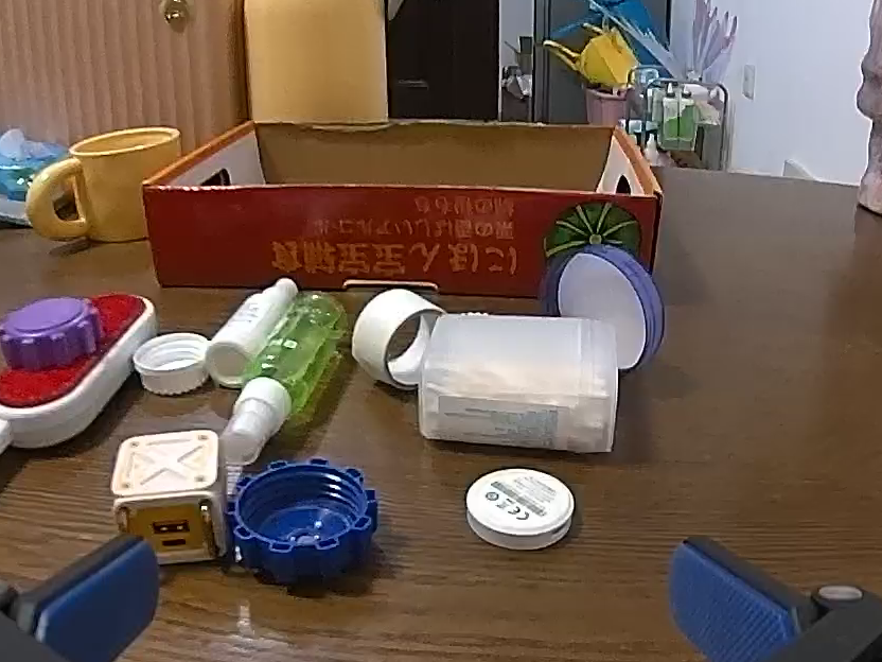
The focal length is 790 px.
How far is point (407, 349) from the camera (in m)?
0.380
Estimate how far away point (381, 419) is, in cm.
36.7
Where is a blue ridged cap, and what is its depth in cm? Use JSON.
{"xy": [305, 521], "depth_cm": 27.9}
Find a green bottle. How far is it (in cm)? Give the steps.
Position in the image: (287, 373)
Edge pixels: (252, 363), (314, 402)
Apparent size = √((314 − 252)² + (402 − 363)²) = 73 px
Actual size ≈ 3.4 cm
Depth = focal length × actual size / apparent size = 790 × 3.4 / 73 = 36.8 cm
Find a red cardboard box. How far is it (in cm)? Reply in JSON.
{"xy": [435, 206], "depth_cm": 46.6}
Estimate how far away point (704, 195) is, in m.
0.715
